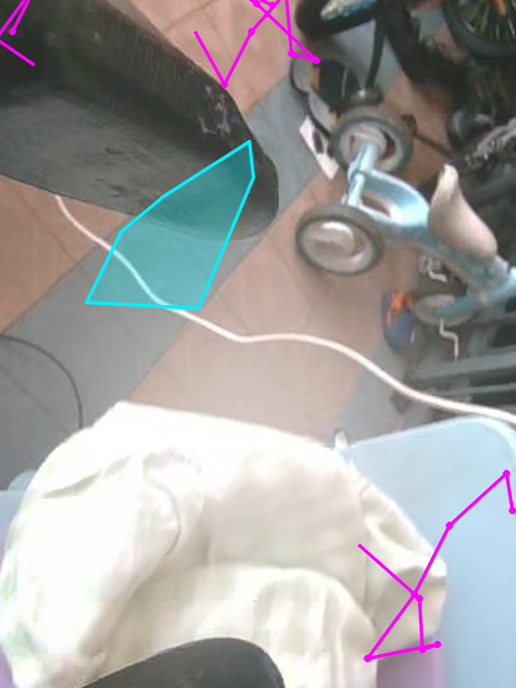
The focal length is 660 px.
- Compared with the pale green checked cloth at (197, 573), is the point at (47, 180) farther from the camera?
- No.
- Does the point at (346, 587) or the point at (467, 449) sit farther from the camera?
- The point at (467, 449).
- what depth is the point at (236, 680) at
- 8.6 centimetres.
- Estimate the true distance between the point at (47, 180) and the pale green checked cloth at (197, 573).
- 23.9 centimetres.
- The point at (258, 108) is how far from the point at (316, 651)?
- 107.6 centimetres.
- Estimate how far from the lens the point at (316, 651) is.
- 31.4 centimetres.
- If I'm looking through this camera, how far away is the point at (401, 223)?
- 123.2 centimetres.
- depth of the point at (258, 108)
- 121.9 centimetres.
